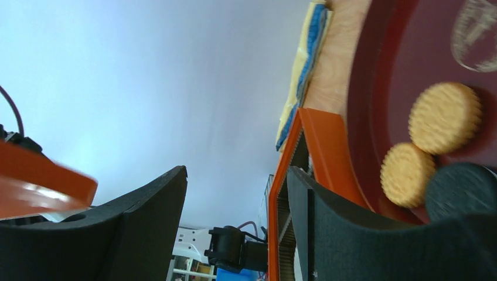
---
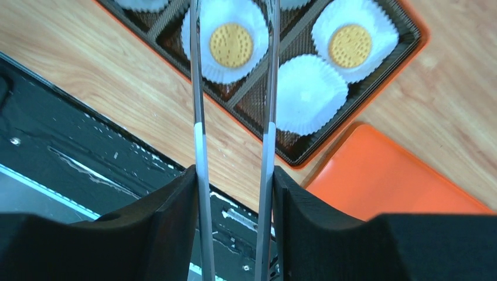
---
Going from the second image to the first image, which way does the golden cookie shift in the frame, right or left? right
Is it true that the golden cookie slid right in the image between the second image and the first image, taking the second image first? yes
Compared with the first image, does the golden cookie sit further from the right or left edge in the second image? right
